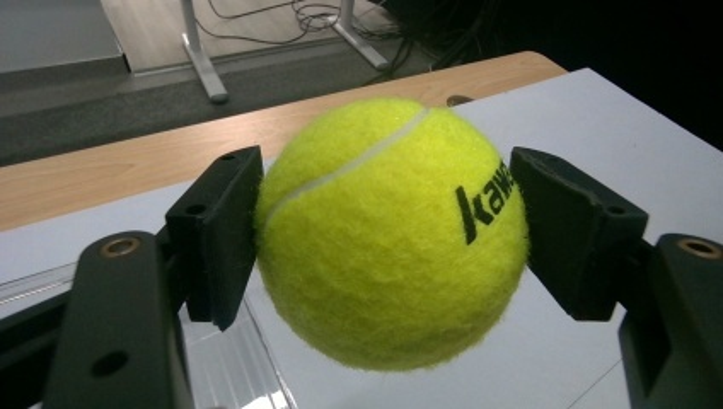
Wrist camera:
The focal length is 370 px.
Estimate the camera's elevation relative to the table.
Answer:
~252 millimetres
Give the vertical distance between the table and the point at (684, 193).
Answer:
~0 millimetres
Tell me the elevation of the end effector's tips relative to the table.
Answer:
~175 millimetres
